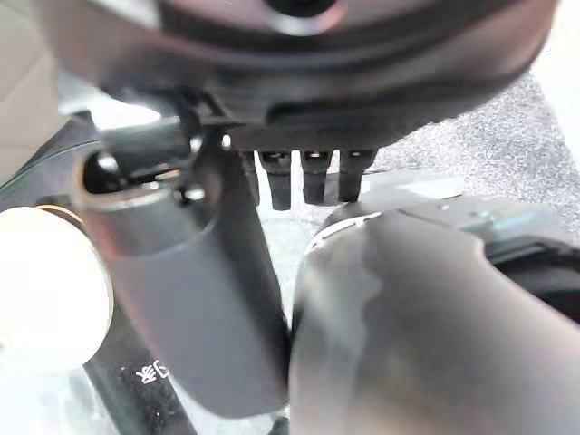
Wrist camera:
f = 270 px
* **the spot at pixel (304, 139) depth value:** 70 millimetres
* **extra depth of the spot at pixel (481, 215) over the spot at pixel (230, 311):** 42 millimetres
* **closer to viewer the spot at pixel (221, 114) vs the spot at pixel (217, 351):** The spot at pixel (221, 114)
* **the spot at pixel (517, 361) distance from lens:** 55 millimetres
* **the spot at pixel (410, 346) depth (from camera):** 65 millimetres
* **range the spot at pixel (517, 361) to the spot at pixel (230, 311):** 64 millimetres
